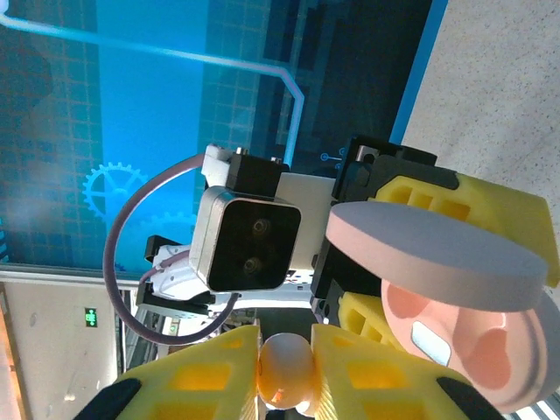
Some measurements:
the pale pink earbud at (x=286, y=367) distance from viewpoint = 0.081 m.
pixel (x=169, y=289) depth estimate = 0.414 m.
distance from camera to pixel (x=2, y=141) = 0.671 m.
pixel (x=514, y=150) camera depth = 0.415 m.
